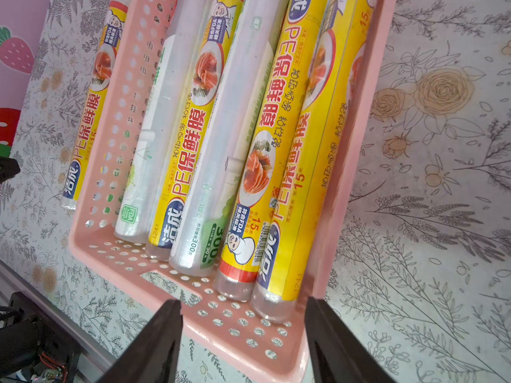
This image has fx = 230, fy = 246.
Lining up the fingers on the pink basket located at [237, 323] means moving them 0 cm to the left and 9 cm down.
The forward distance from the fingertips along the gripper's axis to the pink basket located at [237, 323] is 6 cm.
